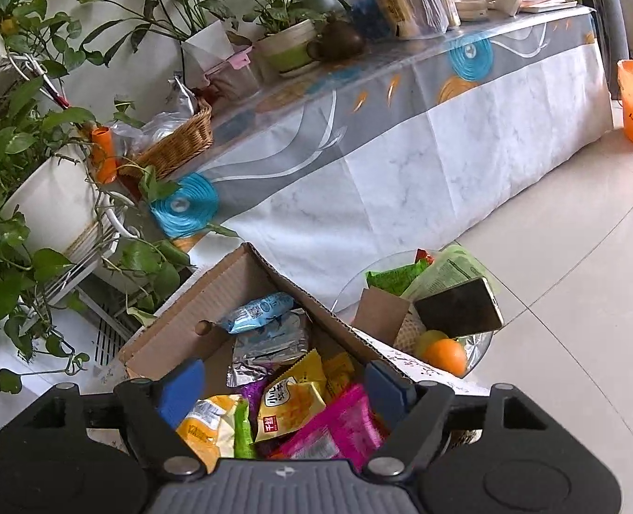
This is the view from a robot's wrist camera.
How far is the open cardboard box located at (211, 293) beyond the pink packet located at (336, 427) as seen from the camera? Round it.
about 15 centimetres
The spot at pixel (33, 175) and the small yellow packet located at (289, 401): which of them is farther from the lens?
the spot at pixel (33, 175)
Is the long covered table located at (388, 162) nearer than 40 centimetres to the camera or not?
no
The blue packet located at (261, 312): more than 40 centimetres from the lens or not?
no
